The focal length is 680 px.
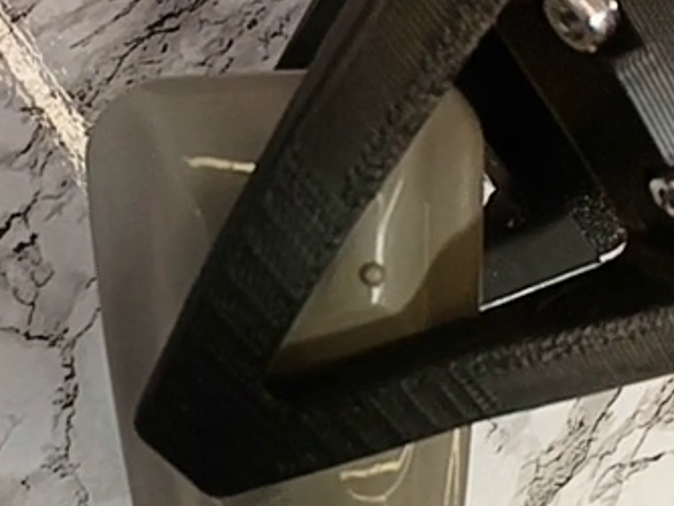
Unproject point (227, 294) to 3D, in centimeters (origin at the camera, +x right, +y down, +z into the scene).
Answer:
(-1.1, 0.4, 6.8)

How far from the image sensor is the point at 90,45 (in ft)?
0.523

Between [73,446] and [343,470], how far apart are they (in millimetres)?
103

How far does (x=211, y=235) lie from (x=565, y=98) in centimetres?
4.1

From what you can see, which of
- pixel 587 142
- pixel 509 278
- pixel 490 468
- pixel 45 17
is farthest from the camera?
pixel 490 468

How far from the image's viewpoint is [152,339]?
0.260ft

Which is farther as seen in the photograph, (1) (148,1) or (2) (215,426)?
(1) (148,1)

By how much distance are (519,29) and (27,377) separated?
14.2cm

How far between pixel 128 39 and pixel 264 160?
117mm

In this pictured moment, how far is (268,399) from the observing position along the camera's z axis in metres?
0.072

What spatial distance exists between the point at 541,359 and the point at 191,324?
3.7 cm

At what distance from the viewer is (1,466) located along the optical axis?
6.04 inches

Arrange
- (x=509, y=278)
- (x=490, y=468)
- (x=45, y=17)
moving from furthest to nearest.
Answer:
1. (x=490, y=468)
2. (x=45, y=17)
3. (x=509, y=278)

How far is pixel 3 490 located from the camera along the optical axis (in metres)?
0.153

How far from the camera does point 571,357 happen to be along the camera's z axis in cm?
6.9

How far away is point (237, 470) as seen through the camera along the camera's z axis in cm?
7.4

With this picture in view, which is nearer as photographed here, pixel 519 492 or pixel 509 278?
pixel 509 278

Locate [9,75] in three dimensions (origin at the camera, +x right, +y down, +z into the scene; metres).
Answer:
(-0.081, -0.045, 0.154)

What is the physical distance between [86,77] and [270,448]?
12.1cm

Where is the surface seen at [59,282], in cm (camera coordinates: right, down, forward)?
(-6.8, 0.7, 15.8)

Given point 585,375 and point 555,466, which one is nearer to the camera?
point 585,375

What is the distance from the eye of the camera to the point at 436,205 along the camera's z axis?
0.077 metres

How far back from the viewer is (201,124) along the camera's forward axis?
0.244 feet
